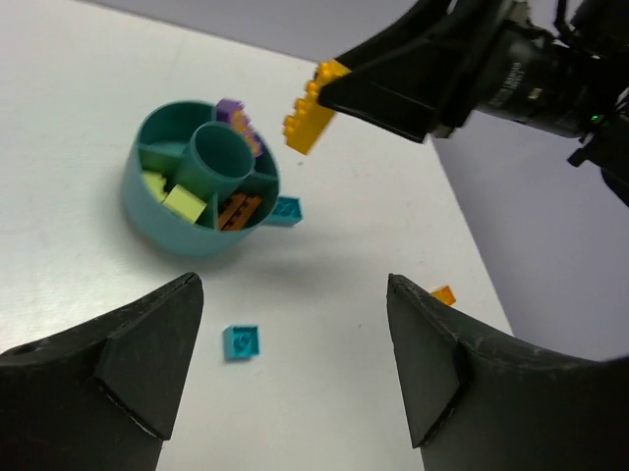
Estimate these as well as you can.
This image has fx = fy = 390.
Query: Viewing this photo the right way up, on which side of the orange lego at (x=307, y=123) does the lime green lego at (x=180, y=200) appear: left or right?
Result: Left
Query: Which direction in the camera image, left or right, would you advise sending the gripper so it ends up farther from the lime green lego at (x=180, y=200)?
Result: Right
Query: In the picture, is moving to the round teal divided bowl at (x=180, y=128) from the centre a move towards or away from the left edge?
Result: Towards
